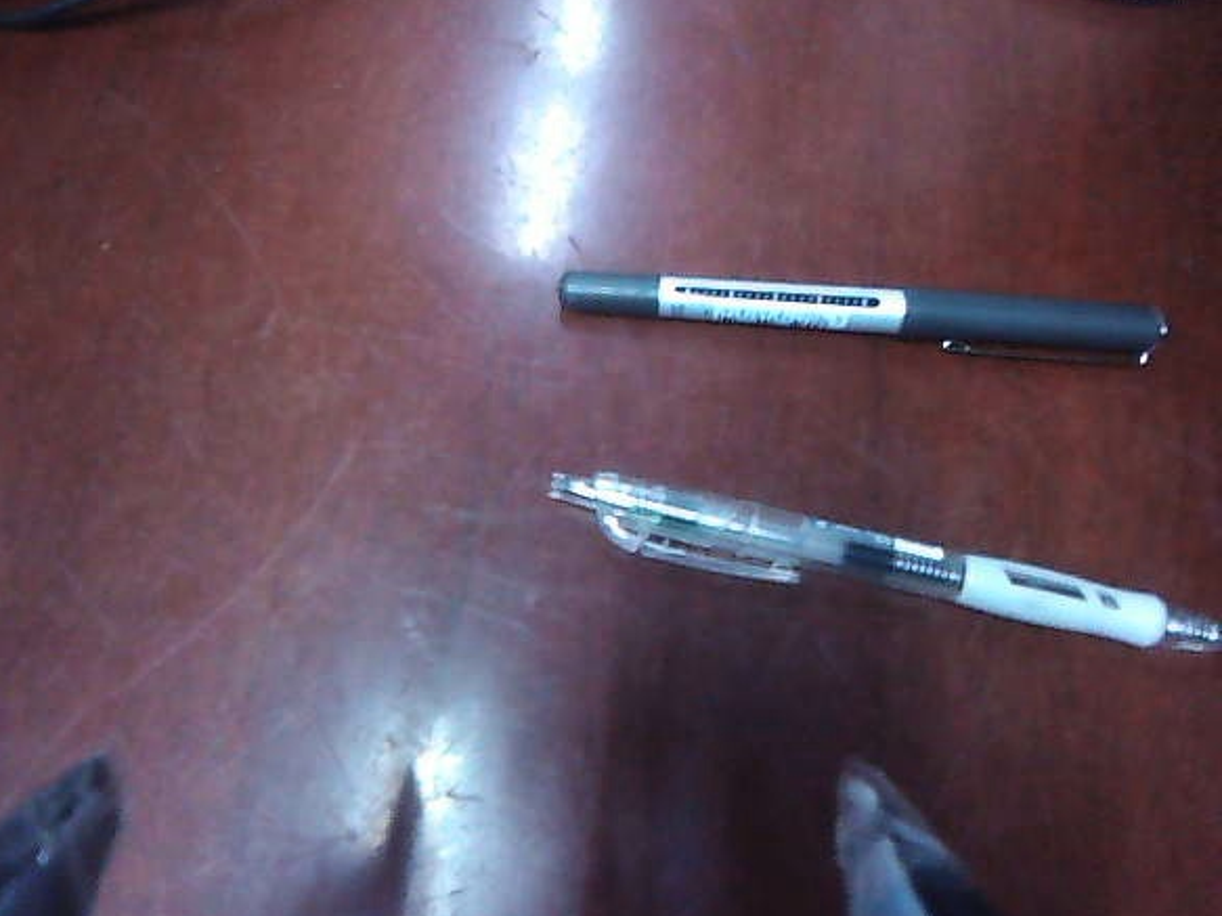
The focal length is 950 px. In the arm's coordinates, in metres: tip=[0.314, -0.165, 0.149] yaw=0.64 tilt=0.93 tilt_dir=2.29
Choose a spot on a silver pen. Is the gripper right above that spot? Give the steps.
Silver pen: pixel (661, 522)
Where the gripper would land: (570, 828)
Error right in the image ≈ 0.019 m
Error up in the image ≈ 0.061 m
Image right, in the arm's axes = (cos(yaw), sin(yaw)) = (cos(0.64), sin(0.64)) = (0.802, 0.597)
Image up, in the arm's axes = (-sin(yaw), cos(yaw)) = (-0.597, 0.802)
Move = error right × image right + error up × image up = 0.019 × (0.802, 0.597) + 0.061 × (-0.597, 0.802) = (-0.021, 0.060) m
New position = tip + move = (0.314, -0.165) + (-0.021, 0.060) = (0.293, -0.105) m
Distance to move = √((-0.021)² + 0.060²) = 0.064 m
Lined up (within 0.02 m)? 0.064 ≥ 0.02, so no
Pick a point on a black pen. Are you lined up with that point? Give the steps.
Black pen: pixel (973, 323)
Where the gripper would land: (570, 828)
Error right in the image ≈ 0.089 m
Error up in the image ≈ 0.107 m
Image right, in the arm's axes = (cos(yaw), sin(yaw)) = (cos(0.64), sin(0.64)) = (0.802, 0.597)
Image up, in the arm's axes = (-sin(yaw), cos(yaw)) = (-0.597, 0.802)
Move = error right × image right + error up × image up = 0.089 × (0.802, 0.597) + 0.107 × (-0.597, 0.802) = (0.007, 0.139) m
New position = tip + move = (0.314, -0.165) + (0.007, 0.139) = (0.321, -0.026) m
Distance to move = √(0.007² + 0.139²) = 0.139 m
Lined up (within 0.02 m)? 0.139 ≥ 0.02, so no
